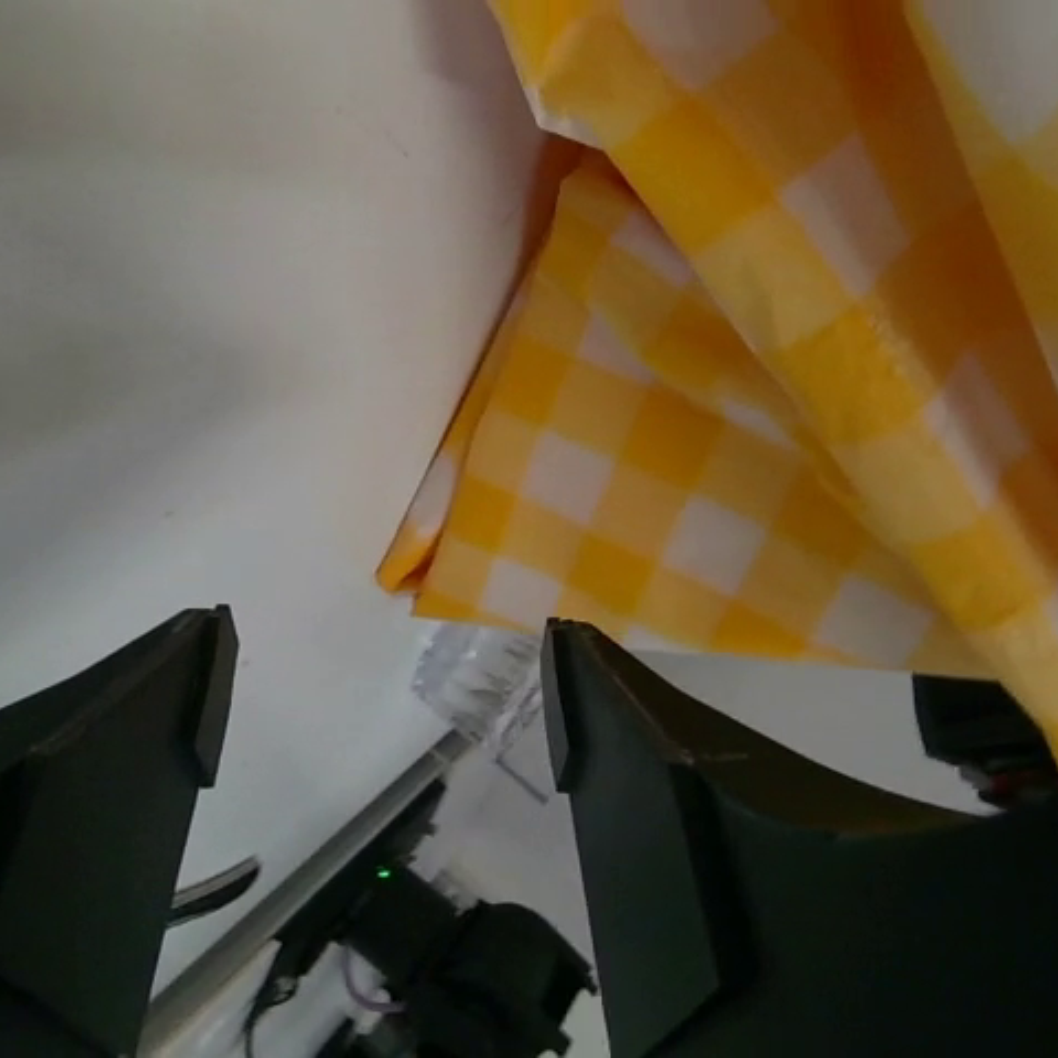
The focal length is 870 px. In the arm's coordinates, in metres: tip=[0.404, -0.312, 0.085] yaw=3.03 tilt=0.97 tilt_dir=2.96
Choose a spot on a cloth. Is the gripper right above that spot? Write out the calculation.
Cloth: pixel (704, 362)
Going straight down, the gripper lands at: (135, 479)
Gap right in the image ≈ 0.144 m
Gap up in the image ≈ -0.041 m (measured in the arm's xy plane; from this camera angle, the point appears above the landing spot)
Image right, in the arm's axes = (cos(yaw), sin(yaw)) = (cos(3.03), sin(3.03)) = (-0.994, 0.111)
Image up, in the arm's axes = (-sin(yaw), cos(yaw)) = (-0.111, -0.994)
Move = gap right · image right + gap up · image up = 0.144 · (-0.994, 0.111) + (-0.041) · (-0.111, -0.994) = (-0.139, 0.057) m
Target = tip + move = (0.404, -0.312) + (-0.139, 0.057) = (0.265, -0.255) m
Length of the move = √((-0.139)² + 0.057²) = 0.150 m
Lined up (within 0.02 m)? 0.150 ≥ 0.02, so no
